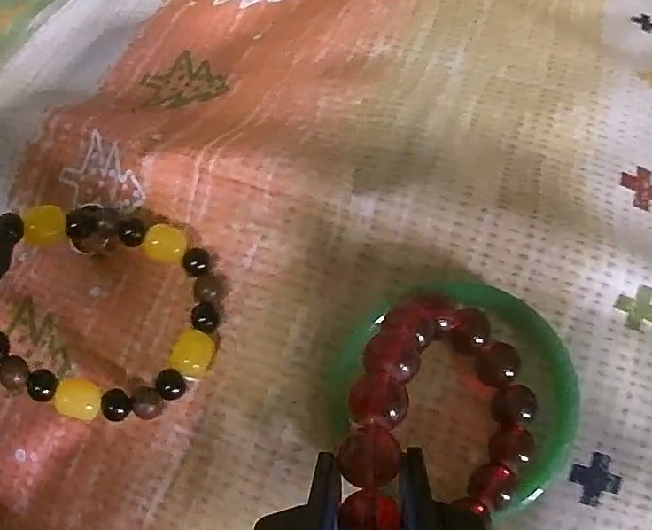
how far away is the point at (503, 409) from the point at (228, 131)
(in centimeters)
In the real scene, the point at (228, 131) and the point at (503, 409) are separated by 13.3 centimeters, point to point.
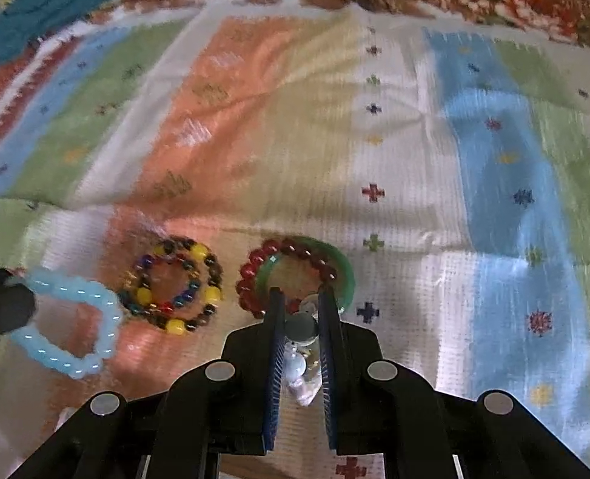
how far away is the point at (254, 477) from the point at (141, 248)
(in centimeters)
In the real scene, the point at (141, 248) and the point at (254, 477) are separated by 20.6 centimeters, point to point.
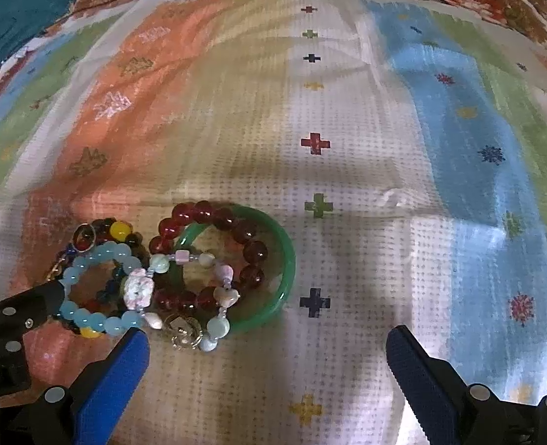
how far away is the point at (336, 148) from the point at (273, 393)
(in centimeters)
In the real scene, the point at (273, 393) and the point at (336, 148) are separated by 15.7 centimeters, point to point.
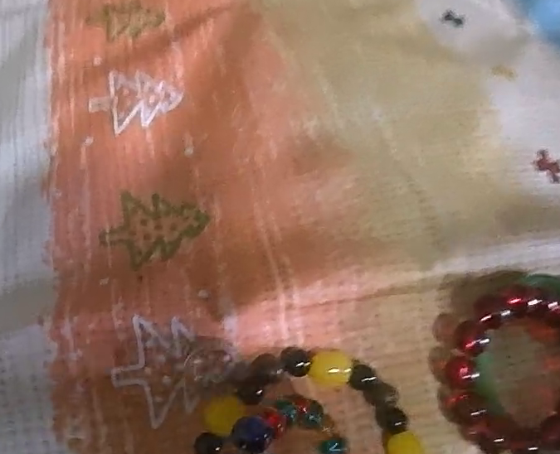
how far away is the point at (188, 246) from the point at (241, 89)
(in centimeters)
In the real scene, the point at (241, 89) and the point at (188, 246) are separated by 8.5 centimeters, point to point.
